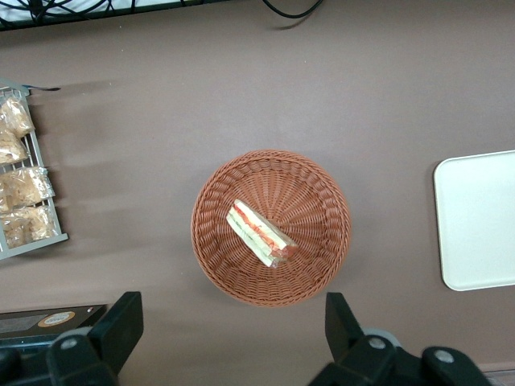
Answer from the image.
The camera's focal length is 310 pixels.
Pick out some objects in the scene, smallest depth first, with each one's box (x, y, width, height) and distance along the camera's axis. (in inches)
1. plastic-wrapped bread: [226, 199, 73, 69]; 20.0 in
2. plastic-wrapped bread: [0, 128, 28, 38]; 22.7 in
3. plastic-wrapped bread: [0, 213, 31, 35]; 22.8 in
4. plastic-wrapped bread: [0, 166, 55, 41]; 23.3 in
5. brown wicker basket: [192, 150, 159, 156]; 23.8 in
6. plastic-wrapped bread: [14, 205, 44, 36]; 23.8 in
7. white tray: [435, 150, 80, 141]; 23.9 in
8. gray plastic crate: [0, 78, 68, 182]; 24.3 in

